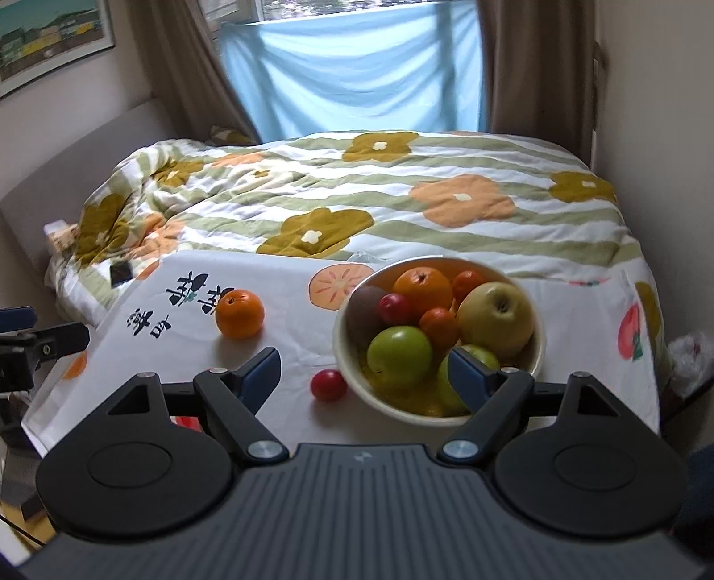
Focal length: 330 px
farther from viewpoint the yellow apple seen at [496, 319] vs point [317, 264]: point [317, 264]
farther from viewpoint point [447, 387] vs point [418, 106]: point [418, 106]
farther from viewpoint point [413, 184] vs the cream bowl seen at [357, 384]: point [413, 184]
farther from viewpoint point [636, 179] vs the small red fruit seen at [329, 385]: point [636, 179]
farther from viewpoint point [411, 269] vs point [457, 100]: point [457, 100]
